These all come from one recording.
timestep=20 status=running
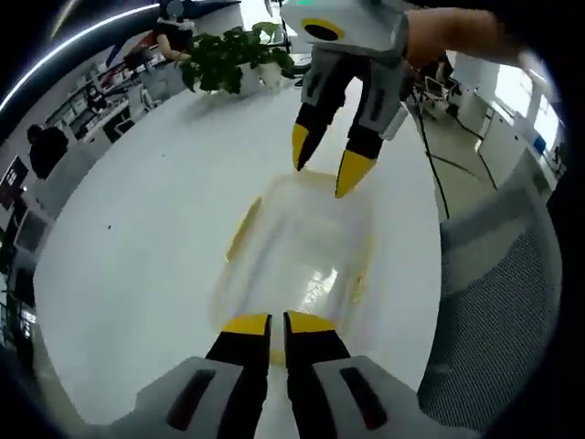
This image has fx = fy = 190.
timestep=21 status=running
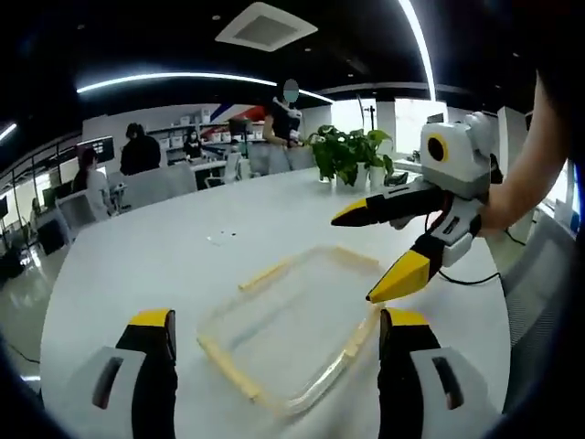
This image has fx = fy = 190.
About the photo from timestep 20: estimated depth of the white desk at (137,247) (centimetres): 26.1
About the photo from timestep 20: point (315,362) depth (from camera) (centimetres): 6.2
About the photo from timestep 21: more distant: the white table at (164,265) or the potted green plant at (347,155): potted green plant
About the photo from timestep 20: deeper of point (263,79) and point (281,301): point (263,79)
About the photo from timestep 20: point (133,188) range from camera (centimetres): 35.6
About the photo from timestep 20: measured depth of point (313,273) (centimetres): 22.0
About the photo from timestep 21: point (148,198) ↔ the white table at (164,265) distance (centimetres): 97.9
